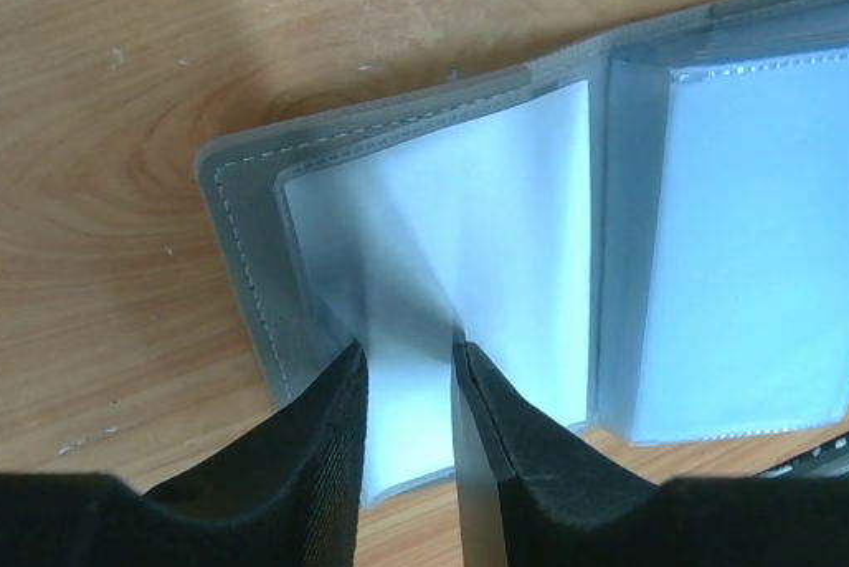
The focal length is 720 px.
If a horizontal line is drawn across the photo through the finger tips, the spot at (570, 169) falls above it.
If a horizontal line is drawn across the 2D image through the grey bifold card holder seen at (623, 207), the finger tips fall below it.
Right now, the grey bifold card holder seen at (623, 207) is 5.3 centimetres from the gripper tips.
